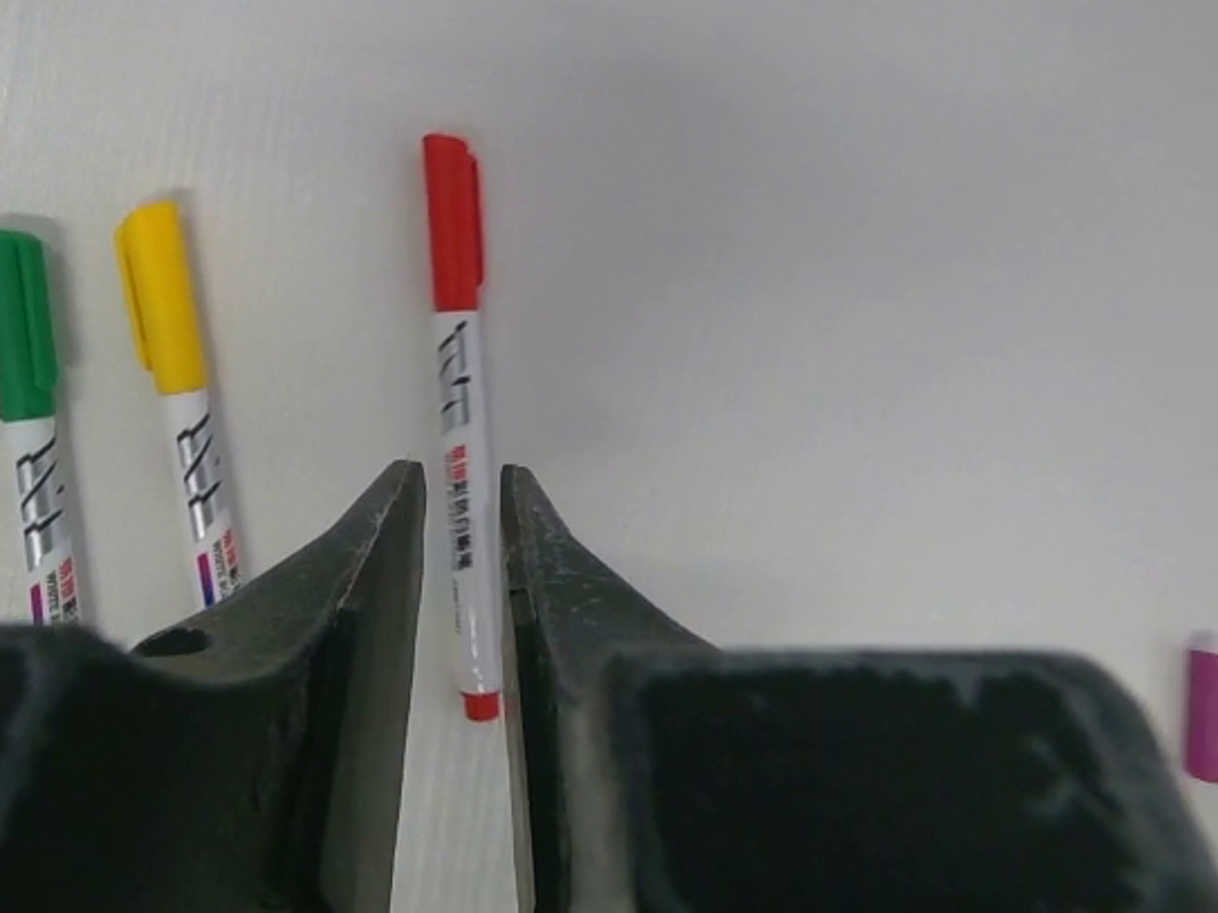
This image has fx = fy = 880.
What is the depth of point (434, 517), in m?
0.22
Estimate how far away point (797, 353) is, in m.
0.24
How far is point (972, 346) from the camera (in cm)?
26.0
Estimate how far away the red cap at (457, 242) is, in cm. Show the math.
Actual size ≈ 4.1 cm
Opposite edges: (448, 136), (463, 311)
Apparent size = √((463 - 448)² + (311 - 136)²) = 176 px
Depth = focal length × actual size / apparent size = 880 × 4.1 / 176 = 20.5 cm
